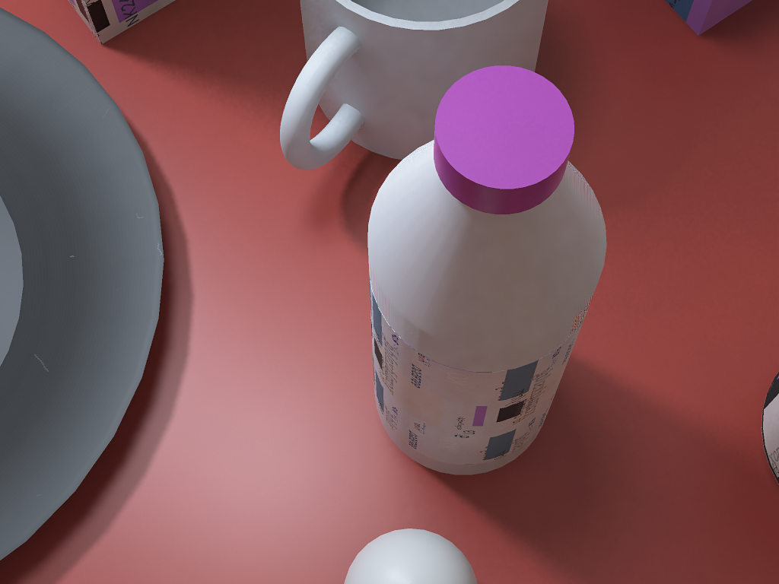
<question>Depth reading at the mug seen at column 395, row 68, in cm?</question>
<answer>43.9 cm</answer>
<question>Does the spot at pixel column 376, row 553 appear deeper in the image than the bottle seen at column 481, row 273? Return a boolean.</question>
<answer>true</answer>
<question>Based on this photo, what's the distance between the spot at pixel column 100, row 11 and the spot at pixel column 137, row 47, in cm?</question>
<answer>2.3 cm</answer>
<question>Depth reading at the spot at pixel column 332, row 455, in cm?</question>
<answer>45.9 cm</answer>
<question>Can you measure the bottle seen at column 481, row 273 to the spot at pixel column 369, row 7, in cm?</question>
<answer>23.4 cm</answer>
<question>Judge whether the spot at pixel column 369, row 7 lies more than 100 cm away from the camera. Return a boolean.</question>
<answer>false</answer>
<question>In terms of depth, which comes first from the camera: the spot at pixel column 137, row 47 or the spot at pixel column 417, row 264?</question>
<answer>the spot at pixel column 417, row 264</answer>
